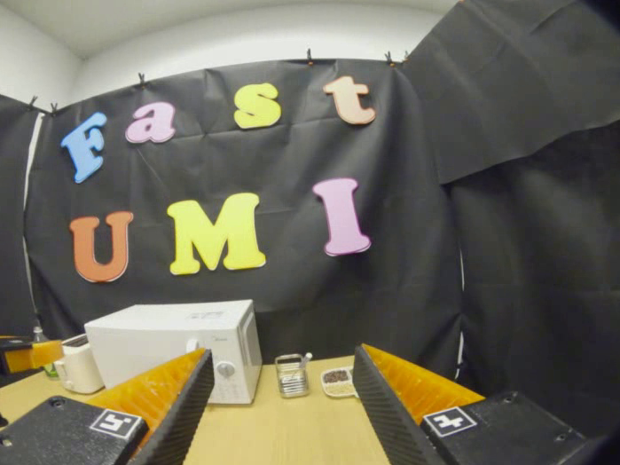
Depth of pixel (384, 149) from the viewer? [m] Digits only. 1.024
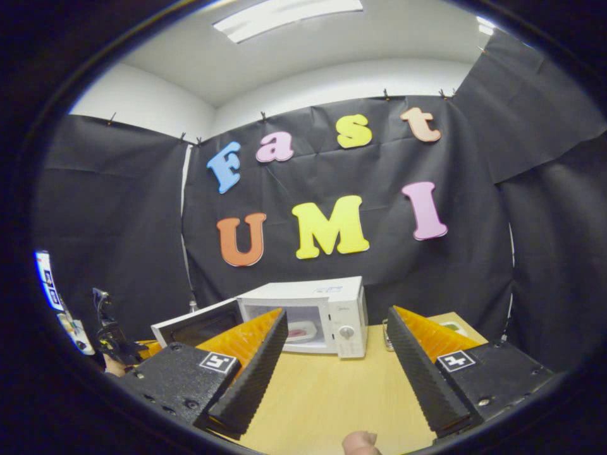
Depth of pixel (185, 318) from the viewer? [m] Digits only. 0.393
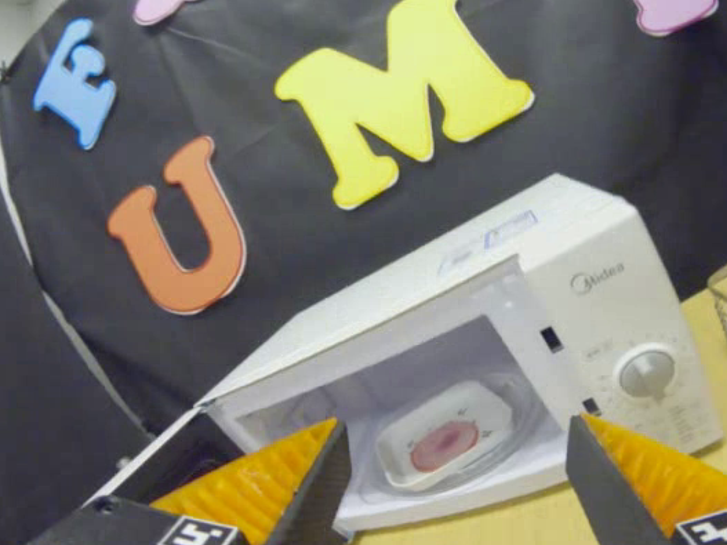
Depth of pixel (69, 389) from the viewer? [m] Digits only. 0.777
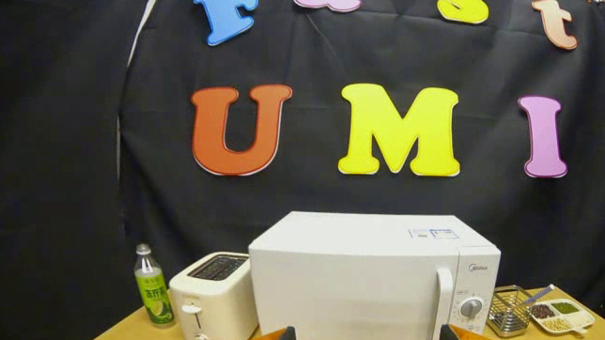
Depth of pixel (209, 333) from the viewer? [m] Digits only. 0.439
